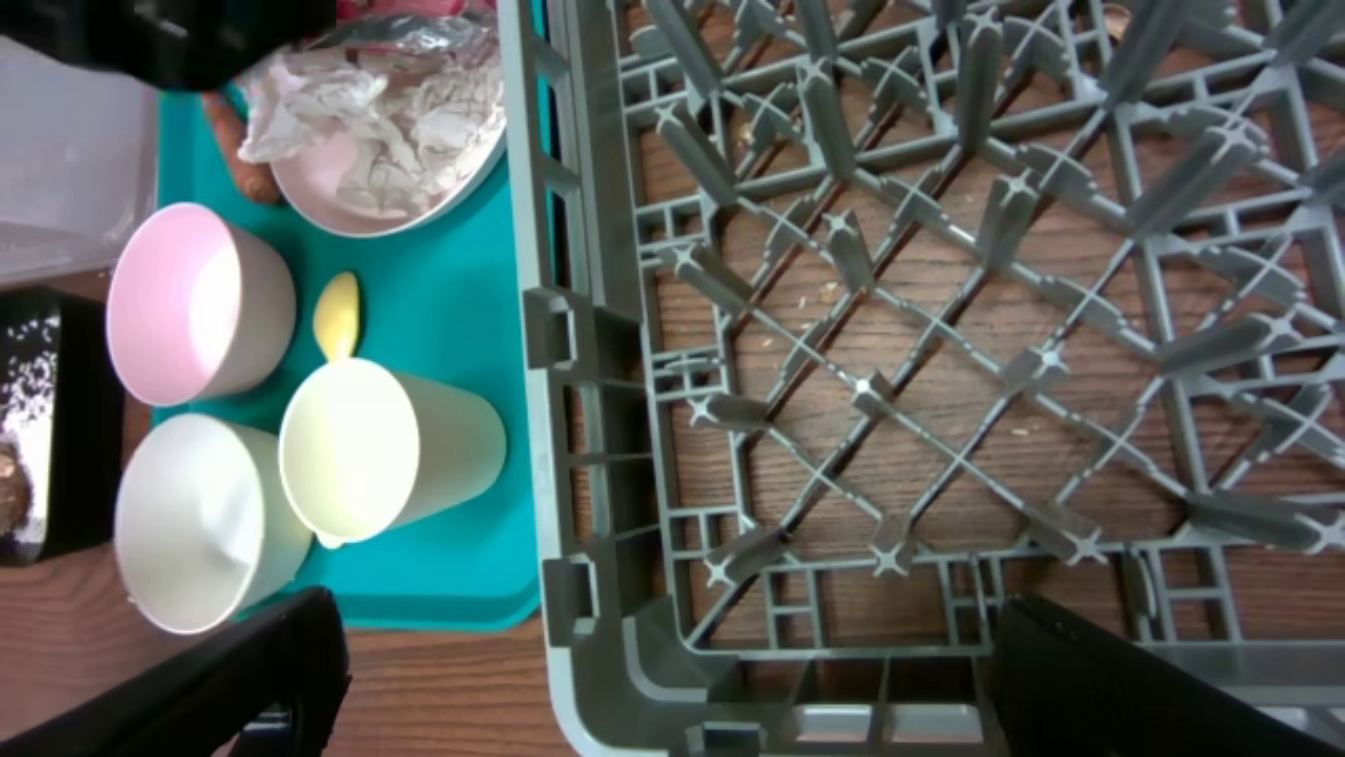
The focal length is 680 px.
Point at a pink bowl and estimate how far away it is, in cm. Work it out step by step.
Location: (190, 305)
Endpoints: (106, 304), (295, 304)
Span in pixels = 295 - 106 = 189 px
Actual span: about 11.9 cm
Depth = focal length * actual span / span in pixels = 680 * 11.9 / 189 = 42.8 cm
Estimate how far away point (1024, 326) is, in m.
0.28
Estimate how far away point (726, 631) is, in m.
0.30
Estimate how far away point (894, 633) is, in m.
0.28
